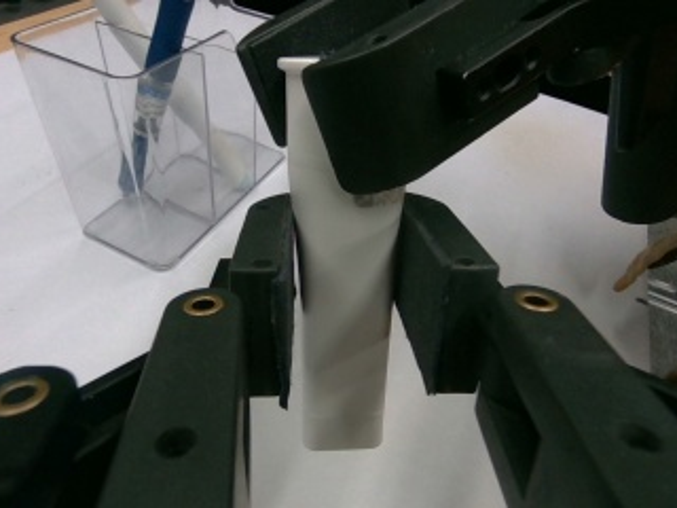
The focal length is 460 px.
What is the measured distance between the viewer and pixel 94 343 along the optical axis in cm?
19.6

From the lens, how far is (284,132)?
99mm

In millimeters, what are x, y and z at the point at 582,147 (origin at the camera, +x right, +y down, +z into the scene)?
(188, -83, 364)

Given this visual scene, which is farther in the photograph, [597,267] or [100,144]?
[597,267]

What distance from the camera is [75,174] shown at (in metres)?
0.21

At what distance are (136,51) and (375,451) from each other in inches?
7.85

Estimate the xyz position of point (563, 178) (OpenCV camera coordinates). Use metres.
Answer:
(0.157, -0.053, 0.330)

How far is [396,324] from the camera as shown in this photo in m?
0.22

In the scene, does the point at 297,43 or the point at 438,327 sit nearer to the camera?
the point at 438,327

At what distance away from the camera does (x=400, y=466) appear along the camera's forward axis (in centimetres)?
17.7

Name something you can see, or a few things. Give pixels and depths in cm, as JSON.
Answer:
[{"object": "white tube", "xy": [345, 318], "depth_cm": 9.1}, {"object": "blue pen", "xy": [153, 85], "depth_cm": 16.7}]

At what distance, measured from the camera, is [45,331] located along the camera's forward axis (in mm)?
196

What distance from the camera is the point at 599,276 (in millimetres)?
265

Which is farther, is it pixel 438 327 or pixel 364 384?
pixel 364 384

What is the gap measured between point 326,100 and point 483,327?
1.72 inches

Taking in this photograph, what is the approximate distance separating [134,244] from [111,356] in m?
0.06

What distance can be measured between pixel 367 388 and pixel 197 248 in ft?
0.55

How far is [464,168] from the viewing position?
0.32 metres
